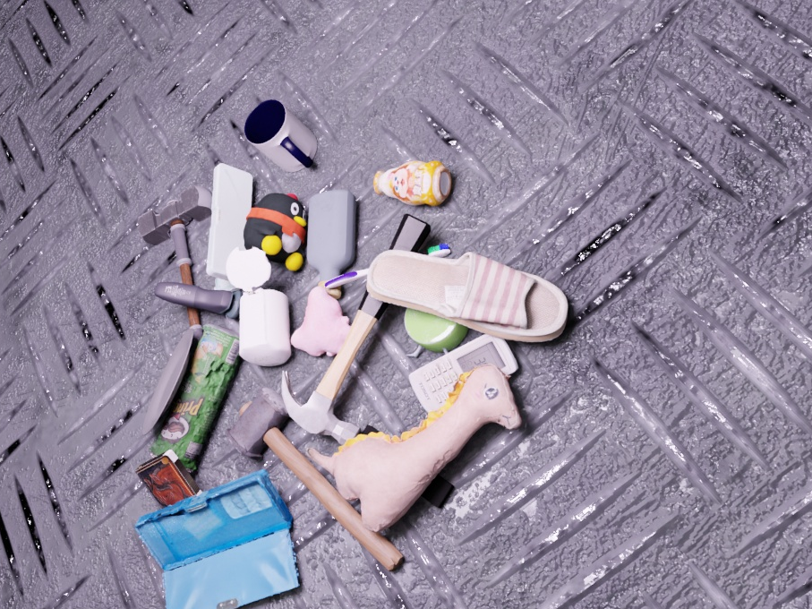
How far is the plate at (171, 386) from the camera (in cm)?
127.1
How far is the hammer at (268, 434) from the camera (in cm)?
112.9
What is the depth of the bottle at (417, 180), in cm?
118.3
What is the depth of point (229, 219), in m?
1.304
